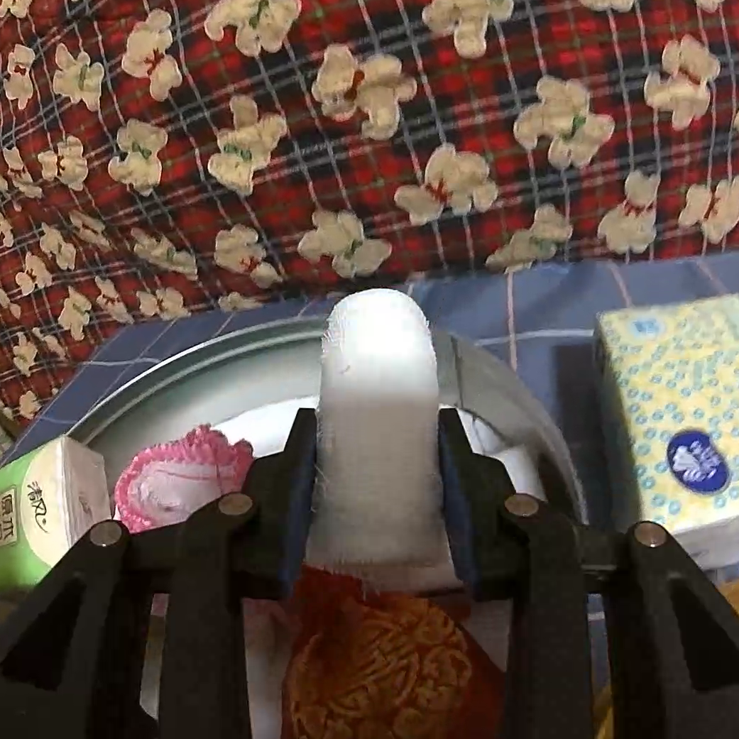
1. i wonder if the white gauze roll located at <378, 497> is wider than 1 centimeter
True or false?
True
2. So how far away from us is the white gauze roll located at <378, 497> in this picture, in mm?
96 millimeters
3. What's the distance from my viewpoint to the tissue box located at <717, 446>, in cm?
12 centimeters
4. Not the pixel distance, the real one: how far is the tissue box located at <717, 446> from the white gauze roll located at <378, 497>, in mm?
125 millimeters
